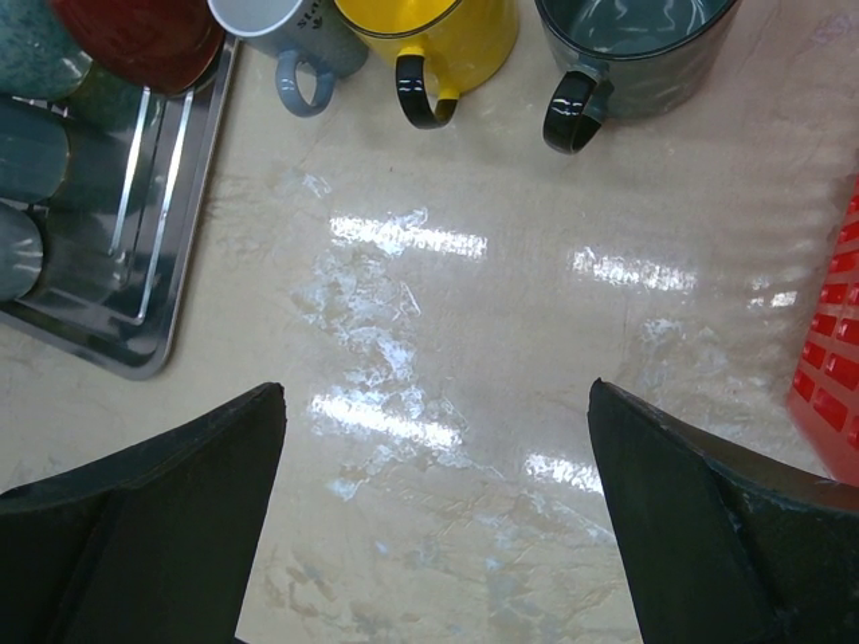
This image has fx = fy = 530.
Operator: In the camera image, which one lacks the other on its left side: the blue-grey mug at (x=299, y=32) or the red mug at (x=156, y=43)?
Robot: the red mug
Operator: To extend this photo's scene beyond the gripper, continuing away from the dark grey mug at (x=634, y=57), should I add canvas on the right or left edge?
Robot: left
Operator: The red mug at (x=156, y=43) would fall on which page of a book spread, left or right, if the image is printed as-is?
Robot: left
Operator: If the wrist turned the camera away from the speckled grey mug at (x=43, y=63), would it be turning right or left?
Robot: right
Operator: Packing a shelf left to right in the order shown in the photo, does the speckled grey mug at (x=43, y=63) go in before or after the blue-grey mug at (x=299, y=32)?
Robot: before
